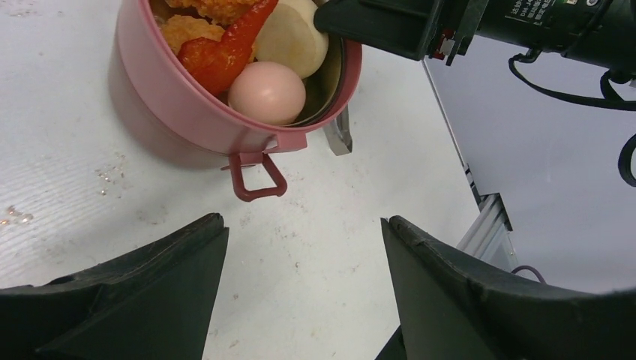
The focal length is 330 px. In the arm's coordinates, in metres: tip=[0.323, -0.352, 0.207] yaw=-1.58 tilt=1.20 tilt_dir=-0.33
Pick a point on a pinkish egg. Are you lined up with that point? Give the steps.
Pinkish egg: pixel (268, 95)
Spot straight below the gripper: (183, 233)
Offset right in the picture ≈ 0.004 m
Offset up in the picture ≈ 0.082 m
Picture right, in the arm's axes = (cos(yaw), sin(yaw)) = (cos(-1.58), sin(-1.58)) = (-0.009, -1.000)
Picture up, in the arm's axes = (-sin(yaw), cos(yaw)) = (1.000, -0.009)
Move = offset right × picture right + offset up × picture up = 0.004 × (-0.009, -1.000) + 0.082 × (1.000, -0.009) = (0.082, -0.005) m
Target = tip + move = (0.323, -0.352) + (0.082, -0.005) = (0.405, -0.357) m
Length of the move = √(0.082² + (-0.005)²) = 0.082 m
Lined up (within 0.02 m)? 0.082 ≥ 0.02, so no
